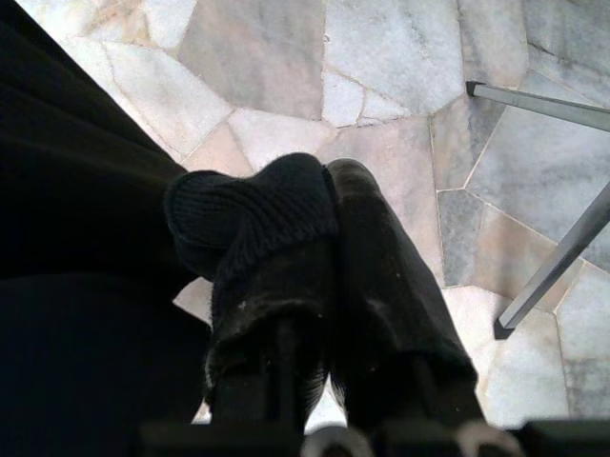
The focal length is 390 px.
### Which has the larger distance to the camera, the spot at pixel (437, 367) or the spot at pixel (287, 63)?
the spot at pixel (287, 63)

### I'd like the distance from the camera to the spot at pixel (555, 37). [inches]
about 30.6 in

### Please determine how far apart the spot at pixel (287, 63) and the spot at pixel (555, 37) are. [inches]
about 21.4 in

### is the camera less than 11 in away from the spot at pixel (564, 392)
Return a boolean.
false

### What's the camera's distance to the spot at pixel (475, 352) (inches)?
about 26.4 in

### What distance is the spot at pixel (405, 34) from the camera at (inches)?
about 29.8 in

